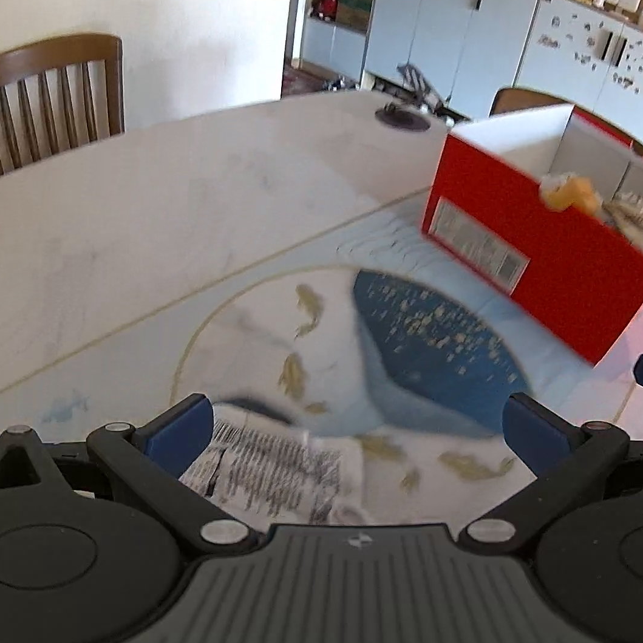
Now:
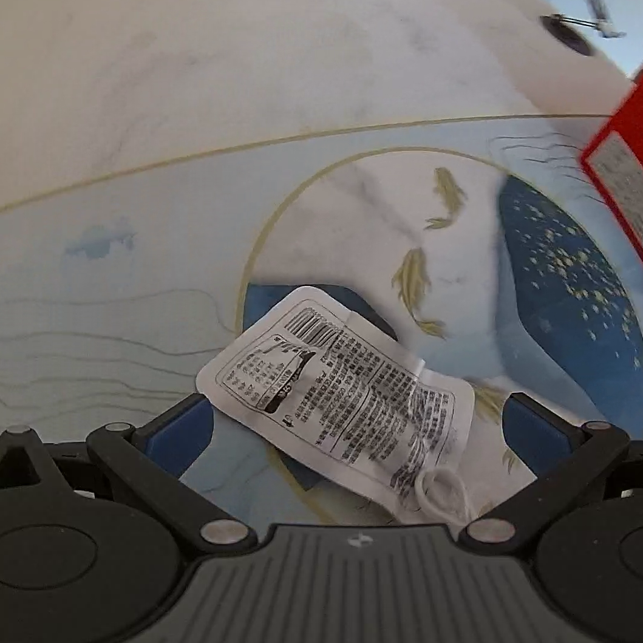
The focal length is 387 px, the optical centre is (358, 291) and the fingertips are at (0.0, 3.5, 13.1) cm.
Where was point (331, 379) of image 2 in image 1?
[242, 461]
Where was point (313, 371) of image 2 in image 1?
[228, 459]
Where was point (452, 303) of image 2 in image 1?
[329, 385]
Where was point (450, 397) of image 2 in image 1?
[341, 452]
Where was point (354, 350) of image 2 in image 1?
[255, 438]
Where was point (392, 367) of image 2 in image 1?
[285, 443]
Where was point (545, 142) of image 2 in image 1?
[389, 229]
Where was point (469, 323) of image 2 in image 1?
[346, 396]
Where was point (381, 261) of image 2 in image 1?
[266, 371]
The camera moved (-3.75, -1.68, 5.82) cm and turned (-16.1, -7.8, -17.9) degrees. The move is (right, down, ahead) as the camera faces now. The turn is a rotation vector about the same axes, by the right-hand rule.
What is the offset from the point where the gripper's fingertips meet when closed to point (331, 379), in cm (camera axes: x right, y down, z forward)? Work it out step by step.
In image 1: (242, 461)
Lens distortion: too large to triangulate
Estimated depth ≈ 14.4 cm
Right of the camera = (x − centre x) × depth ÷ focal length = (331 − 358) × 14.4 ÷ 387 = -1.0 cm
Down from the camera = (y − centre y) × depth ÷ focal length = (379 − 291) × 14.4 ÷ 387 = 3.3 cm
From the fingertips = (right, down, depth) − fingertips = (-1.0, 3.3, 14.4) − (0.0, 3.5, 13.1) = (-1.0, -0.2, 1.3) cm
Between the fingers? maybe
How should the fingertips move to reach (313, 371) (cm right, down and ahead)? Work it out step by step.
In image 1: (228, 459)
Lens distortion: too large to triangulate
Estimated depth ≈ 14.4 cm
Right of the camera = (x − centre x) × depth ÷ focal length = (313 − 358) × 14.4 ÷ 387 = -1.7 cm
Down from the camera = (y − centre y) × depth ÷ focal length = (371 − 291) × 14.4 ÷ 387 = 3.0 cm
From the fingertips = (right, down, depth) − fingertips = (-1.7, 3.0, 14.4) − (0.0, 3.5, 13.1) = (-1.7, -0.5, 1.3) cm
Between the fingers? maybe
